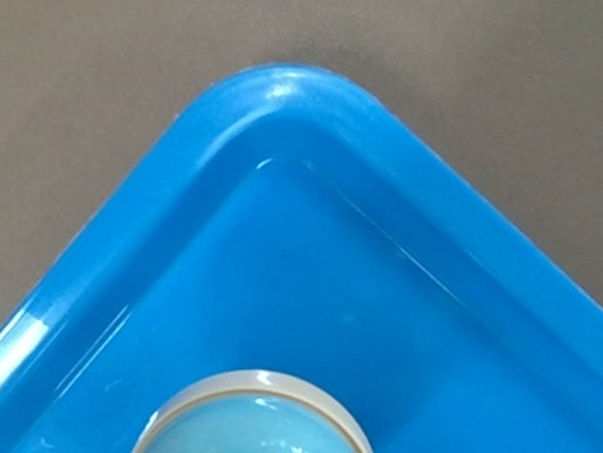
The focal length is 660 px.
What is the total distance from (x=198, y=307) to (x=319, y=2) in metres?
0.10

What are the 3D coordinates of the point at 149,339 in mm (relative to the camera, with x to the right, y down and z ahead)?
(-49, 37, 210)

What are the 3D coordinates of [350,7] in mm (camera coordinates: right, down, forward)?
(15, -68, 210)

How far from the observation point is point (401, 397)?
21.7 cm

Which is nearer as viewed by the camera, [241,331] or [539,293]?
[539,293]

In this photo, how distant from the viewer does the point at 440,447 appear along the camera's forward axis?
0.718ft

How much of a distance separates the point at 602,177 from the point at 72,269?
0.17 meters

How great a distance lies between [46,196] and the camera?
209 millimetres

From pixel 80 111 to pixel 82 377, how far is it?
0.09m

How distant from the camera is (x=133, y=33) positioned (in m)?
0.21

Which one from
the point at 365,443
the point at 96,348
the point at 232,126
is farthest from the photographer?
the point at 96,348

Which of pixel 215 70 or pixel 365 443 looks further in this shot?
pixel 215 70

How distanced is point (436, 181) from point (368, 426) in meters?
0.09

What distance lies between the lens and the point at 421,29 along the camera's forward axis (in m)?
0.21

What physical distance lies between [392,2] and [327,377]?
0.12 meters

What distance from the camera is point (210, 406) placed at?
0.14 metres

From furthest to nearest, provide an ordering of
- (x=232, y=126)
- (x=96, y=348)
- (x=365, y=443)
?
1. (x=96, y=348)
2. (x=232, y=126)
3. (x=365, y=443)

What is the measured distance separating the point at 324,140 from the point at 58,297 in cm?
8.5

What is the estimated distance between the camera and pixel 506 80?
0.21 metres

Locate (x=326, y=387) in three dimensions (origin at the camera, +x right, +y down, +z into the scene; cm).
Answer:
(0.8, 5.3, 21.5)

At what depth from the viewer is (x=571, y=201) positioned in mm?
218

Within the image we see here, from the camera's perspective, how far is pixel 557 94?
21.5cm

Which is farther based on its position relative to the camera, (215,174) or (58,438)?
(58,438)
